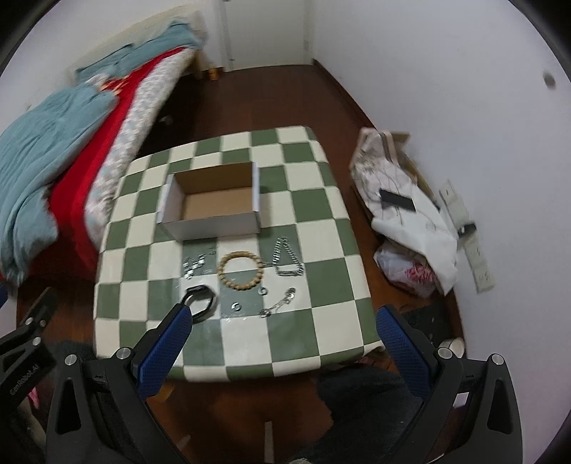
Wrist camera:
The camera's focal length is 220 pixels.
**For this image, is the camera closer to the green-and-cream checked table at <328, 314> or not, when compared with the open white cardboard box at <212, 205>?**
yes

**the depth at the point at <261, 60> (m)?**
about 1.721 m

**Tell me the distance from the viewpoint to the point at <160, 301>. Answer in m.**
about 0.354 m

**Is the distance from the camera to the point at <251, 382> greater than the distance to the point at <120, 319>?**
yes

